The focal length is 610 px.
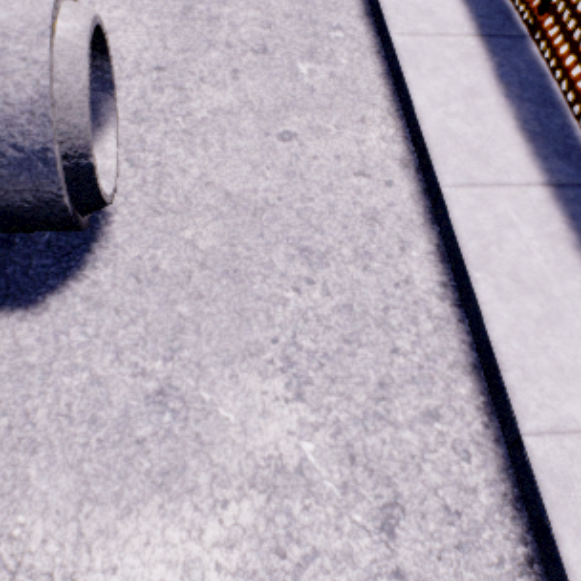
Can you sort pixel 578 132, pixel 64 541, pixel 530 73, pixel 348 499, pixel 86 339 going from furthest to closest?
1. pixel 530 73
2. pixel 578 132
3. pixel 86 339
4. pixel 348 499
5. pixel 64 541

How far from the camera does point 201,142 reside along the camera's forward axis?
3.24m

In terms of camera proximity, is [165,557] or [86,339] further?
[86,339]

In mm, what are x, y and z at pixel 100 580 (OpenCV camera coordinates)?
(-641, 964, 2097)

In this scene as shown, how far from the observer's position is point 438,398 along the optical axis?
8.44 ft

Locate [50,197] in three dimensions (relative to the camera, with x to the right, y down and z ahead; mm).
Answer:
(-952, -372, 2370)

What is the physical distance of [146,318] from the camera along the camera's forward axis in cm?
264

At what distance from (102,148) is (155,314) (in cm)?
99

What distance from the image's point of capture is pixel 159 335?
260 centimetres

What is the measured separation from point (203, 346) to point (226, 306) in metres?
0.22

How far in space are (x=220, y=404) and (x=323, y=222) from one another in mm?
1062

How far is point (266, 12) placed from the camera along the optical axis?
12.9 feet

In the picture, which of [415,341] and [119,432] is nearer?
[119,432]

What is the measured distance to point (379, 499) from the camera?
91.7 inches

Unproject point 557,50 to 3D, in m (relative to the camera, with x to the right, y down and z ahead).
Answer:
(1.55, -1.41, 3.54)

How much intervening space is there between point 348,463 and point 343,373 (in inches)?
14.6

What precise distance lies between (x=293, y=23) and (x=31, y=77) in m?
2.23

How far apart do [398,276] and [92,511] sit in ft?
5.35

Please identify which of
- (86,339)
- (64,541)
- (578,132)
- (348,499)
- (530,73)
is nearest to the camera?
(64,541)

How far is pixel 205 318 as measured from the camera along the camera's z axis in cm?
267

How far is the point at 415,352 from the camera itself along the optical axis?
2.68 m

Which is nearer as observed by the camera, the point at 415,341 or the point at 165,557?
the point at 165,557

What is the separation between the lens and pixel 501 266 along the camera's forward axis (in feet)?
9.15
